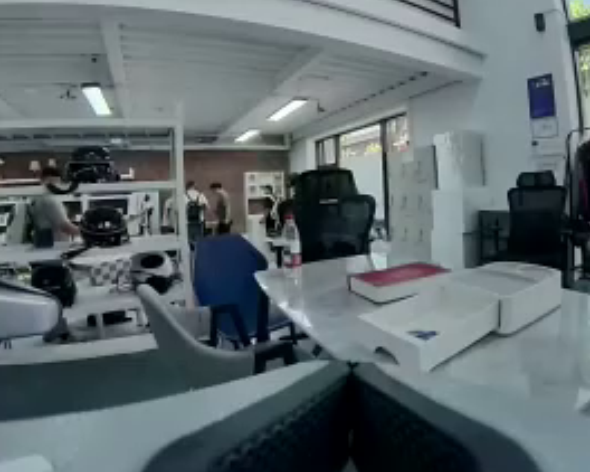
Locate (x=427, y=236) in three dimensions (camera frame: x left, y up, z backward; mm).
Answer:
(-1603, -18, -3882)

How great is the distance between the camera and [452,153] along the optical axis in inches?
137.99

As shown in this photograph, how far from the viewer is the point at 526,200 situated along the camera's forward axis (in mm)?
2482

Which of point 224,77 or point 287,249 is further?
point 224,77

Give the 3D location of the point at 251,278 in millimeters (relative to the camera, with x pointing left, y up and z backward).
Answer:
(234, -227, -1830)

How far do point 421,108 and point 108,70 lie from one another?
4.081m

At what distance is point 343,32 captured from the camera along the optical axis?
2581mm

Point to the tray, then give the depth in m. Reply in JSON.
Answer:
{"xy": [515, 298], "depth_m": 0.570}

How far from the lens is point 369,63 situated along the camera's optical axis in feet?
12.583

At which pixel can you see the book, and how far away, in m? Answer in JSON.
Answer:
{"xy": [398, 285], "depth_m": 0.876}

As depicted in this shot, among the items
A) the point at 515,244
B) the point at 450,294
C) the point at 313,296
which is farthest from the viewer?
the point at 515,244

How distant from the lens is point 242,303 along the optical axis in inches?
68.06

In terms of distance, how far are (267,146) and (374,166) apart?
1.794 m

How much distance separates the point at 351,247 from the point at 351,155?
4362 mm

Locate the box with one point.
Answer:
(430, 329)

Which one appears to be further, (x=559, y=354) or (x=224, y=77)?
(x=224, y=77)

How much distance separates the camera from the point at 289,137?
220.85 inches

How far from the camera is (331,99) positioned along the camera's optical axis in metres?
5.049

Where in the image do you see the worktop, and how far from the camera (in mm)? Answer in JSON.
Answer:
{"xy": [588, 347], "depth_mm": 456}

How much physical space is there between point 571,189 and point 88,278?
4.666 metres

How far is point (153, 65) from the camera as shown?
3606mm
